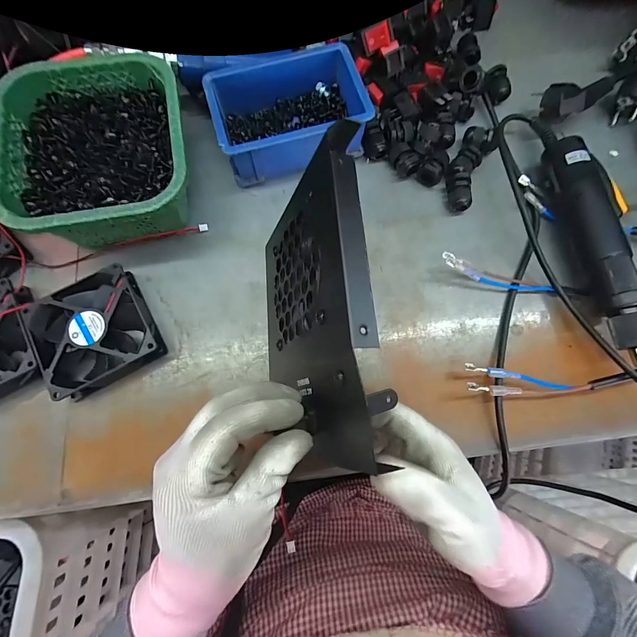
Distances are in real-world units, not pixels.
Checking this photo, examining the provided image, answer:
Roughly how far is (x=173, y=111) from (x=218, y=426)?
27.4cm

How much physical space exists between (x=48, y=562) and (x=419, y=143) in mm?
578

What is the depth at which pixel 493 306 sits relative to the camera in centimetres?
33.0

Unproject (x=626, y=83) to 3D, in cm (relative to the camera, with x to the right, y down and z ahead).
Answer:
(34.0, -25.9, 38.0)

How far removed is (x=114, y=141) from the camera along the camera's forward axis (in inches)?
12.98

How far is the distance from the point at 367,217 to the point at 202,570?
31.5 centimetres

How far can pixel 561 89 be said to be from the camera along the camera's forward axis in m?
0.356

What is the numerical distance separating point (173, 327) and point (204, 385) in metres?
0.064

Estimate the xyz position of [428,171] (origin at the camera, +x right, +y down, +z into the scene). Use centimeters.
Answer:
(11.0, -14.7, 34.5)

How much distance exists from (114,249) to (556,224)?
1.437 feet

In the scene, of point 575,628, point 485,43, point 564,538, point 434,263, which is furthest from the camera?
point 485,43

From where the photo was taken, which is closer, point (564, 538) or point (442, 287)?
point (442, 287)

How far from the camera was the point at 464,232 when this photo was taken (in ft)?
1.167

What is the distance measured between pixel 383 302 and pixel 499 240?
14.2cm

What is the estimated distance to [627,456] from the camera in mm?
1008

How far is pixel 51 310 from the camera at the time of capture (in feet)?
1.016

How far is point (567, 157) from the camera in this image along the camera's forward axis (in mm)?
332

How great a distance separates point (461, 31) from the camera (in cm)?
42.6

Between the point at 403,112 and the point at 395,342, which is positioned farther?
the point at 403,112

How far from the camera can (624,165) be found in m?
0.385

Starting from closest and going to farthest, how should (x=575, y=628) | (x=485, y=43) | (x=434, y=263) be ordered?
(x=575, y=628) → (x=434, y=263) → (x=485, y=43)

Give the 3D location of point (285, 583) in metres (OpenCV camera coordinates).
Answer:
(-0.028, 0.227, 0.296)

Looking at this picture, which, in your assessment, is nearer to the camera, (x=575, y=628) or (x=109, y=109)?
(x=575, y=628)
